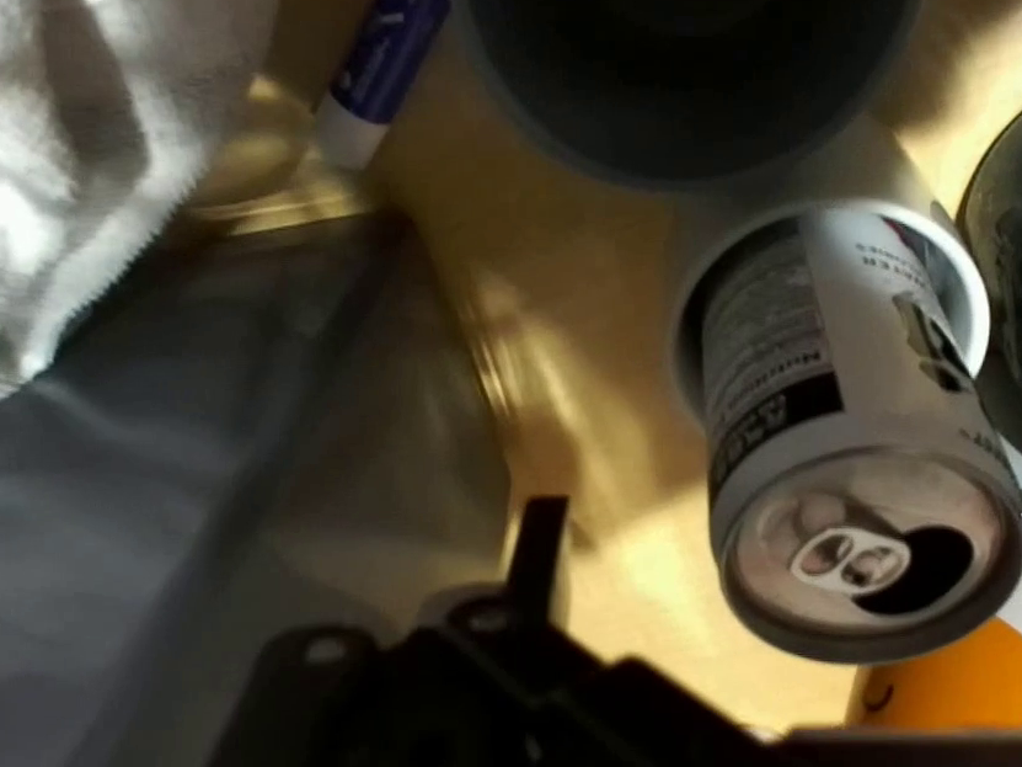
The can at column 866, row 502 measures 0.06 m across.
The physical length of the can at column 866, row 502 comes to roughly 0.11 m.
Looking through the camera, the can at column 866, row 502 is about 0.17 m away.
